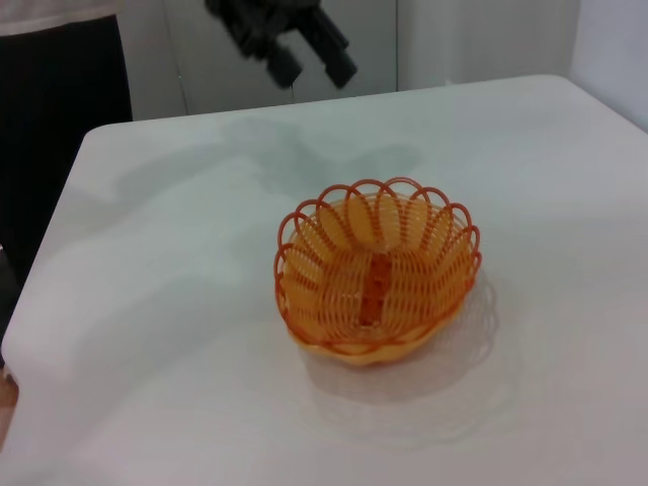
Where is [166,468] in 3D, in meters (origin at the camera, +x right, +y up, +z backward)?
(-0.089, -0.121, -0.335)

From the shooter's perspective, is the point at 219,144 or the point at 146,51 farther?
the point at 146,51

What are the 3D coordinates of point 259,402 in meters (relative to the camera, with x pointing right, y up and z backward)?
(-0.043, -0.095, -0.370)

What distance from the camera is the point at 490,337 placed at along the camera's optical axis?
0.403 m

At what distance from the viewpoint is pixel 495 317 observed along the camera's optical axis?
41.9cm

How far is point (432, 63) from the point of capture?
145.1 cm

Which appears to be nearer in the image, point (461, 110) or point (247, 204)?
point (247, 204)

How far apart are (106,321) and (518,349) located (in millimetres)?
282

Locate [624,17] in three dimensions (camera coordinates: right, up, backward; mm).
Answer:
(313, 243, -661)

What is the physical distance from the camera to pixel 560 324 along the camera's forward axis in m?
0.410

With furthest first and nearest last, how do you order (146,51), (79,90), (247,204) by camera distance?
(146,51) > (79,90) > (247,204)

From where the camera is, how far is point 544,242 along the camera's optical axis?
48.8 cm

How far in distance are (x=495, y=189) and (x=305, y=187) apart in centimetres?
17.7

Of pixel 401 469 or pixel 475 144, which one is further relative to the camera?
pixel 475 144

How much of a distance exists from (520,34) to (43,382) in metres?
0.853

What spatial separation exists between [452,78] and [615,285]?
96.4 centimetres

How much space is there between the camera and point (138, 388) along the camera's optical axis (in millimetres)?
384

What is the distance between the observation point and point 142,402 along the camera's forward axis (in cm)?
37.4

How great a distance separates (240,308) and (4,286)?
119.0cm

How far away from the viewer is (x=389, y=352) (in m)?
0.354

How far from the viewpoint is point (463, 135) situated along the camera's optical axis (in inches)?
25.99

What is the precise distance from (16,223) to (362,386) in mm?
1092

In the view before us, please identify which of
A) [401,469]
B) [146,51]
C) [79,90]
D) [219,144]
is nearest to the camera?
[401,469]
